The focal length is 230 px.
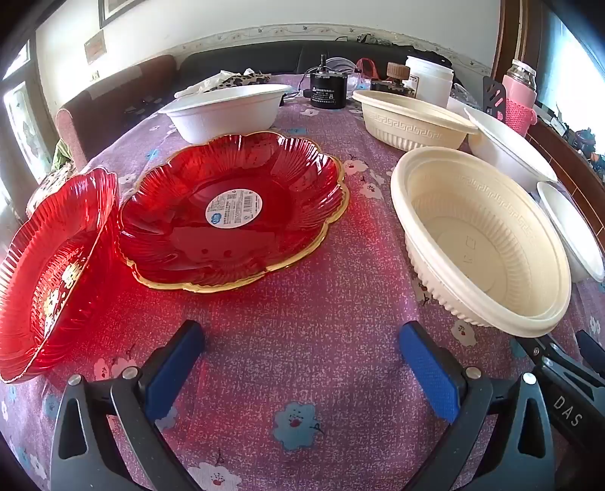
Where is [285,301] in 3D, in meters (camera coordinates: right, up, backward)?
(-0.009, -0.025, -0.122)

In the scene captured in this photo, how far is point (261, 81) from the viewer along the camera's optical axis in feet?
1.359

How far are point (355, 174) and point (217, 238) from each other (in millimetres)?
119

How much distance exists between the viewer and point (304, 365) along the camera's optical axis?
0.101 m

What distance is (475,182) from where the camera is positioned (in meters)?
0.145

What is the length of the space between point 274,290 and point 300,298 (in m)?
0.015

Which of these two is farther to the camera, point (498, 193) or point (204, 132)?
point (204, 132)

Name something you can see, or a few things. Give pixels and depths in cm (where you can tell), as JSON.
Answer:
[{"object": "round sticker", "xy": [230, 215], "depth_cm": 16.0}, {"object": "cream ribbed bowl", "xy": [480, 237], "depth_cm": 14.9}, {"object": "black cylinder", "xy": [326, 88], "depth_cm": 27.7}, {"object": "dark sofa", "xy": [113, 101]}]

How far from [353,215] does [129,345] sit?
16.8 cm

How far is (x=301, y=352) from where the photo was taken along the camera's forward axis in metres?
0.105

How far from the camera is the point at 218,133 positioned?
19.5 centimetres

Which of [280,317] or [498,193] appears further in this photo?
[498,193]

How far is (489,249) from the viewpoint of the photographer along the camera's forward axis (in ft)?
0.466

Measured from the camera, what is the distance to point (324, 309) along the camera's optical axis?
118 mm

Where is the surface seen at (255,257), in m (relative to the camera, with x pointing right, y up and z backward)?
(-0.027, -0.002, -0.134)

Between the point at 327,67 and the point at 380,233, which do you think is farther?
the point at 327,67

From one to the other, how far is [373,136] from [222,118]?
16.5 cm

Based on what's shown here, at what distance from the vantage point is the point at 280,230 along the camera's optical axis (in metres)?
0.150
